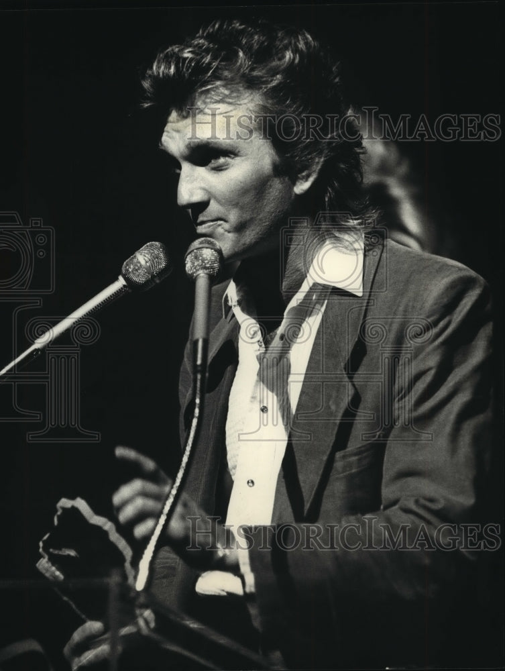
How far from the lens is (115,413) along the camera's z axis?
6.92 meters

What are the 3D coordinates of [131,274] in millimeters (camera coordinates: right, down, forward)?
(-445, -223, 6762)

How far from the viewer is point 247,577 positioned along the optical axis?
21.6ft

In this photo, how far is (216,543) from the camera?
665 cm

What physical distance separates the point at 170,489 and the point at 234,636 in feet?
1.91

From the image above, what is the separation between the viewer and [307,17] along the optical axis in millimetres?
6953

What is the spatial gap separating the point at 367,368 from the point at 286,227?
2.08 ft

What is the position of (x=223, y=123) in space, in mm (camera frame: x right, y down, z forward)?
(-106, -781, 6801)

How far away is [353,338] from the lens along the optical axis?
21.9 ft

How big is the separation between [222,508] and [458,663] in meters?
1.01

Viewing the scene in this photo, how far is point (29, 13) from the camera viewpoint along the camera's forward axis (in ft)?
23.6

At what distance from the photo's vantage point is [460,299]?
6625mm

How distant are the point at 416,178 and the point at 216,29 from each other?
933mm

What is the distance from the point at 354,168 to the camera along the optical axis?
6867 millimetres

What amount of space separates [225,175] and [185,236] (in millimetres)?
287

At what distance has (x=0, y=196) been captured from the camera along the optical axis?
7145 millimetres

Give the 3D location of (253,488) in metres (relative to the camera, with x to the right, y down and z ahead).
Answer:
(0.00, 0.55, 6.65)

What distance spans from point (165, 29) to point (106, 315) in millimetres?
1127
